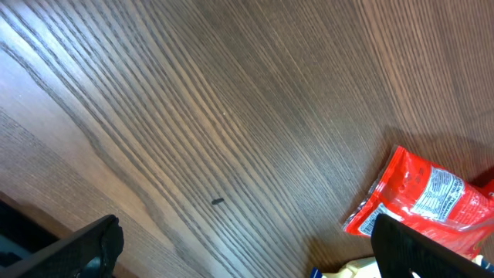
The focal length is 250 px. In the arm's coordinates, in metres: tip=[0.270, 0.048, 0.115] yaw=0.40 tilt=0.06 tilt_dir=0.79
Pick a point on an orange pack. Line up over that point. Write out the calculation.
Orange pack: pixel (417, 193)
Going straight down, the gripper lands at: (238, 115)
Gap right in the image ≈ 0.171 m
Gap up in the image ≈ -0.074 m
Image right, in the arm's axes = (cos(yaw), sin(yaw)) = (cos(0.40), sin(0.40)) = (0.921, 0.389)
Image up, in the arm's axes = (-sin(yaw), cos(yaw)) = (-0.389, 0.921)
Move = gap right × image right + gap up × image up = 0.171 × (0.921, 0.389) + (-0.074) × (-0.389, 0.921) = (0.186, -0.002) m
Goal = tip + move = (0.270, 0.048) + (0.186, -0.002) = (0.456, 0.046) m
Length of the move = √(0.186² + (-0.002)²) = 0.186 m
Lined up already (within 0.02 m)? 0.186 ≥ 0.02, so no
